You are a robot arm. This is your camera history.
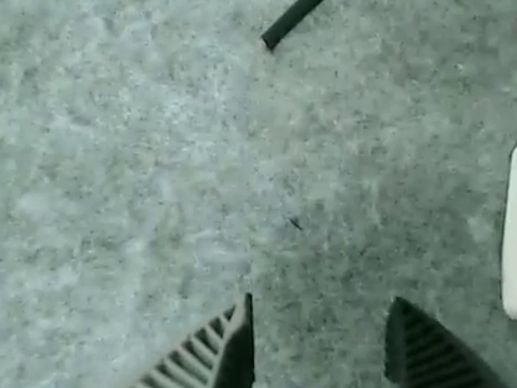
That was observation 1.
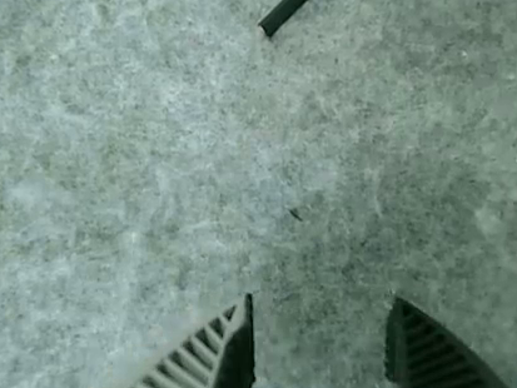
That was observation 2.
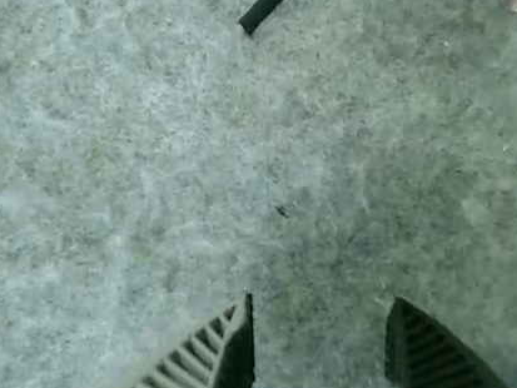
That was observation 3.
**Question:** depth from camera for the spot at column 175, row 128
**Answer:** 13.8 cm.

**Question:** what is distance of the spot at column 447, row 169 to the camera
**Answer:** 13.4 cm.

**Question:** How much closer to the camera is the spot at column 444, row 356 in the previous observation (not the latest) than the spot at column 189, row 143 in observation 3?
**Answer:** 4.1 cm.

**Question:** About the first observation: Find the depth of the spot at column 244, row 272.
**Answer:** 13.7 cm.

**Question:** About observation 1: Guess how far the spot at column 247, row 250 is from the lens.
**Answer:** 13.7 cm.

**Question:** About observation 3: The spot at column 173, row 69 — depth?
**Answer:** 13.9 cm.

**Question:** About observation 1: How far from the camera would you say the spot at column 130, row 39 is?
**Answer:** 14.5 cm.

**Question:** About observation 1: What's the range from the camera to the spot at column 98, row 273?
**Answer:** 13.8 cm.

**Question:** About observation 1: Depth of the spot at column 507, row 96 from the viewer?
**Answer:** 14.0 cm.

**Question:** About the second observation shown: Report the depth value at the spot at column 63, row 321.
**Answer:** 13.3 cm.

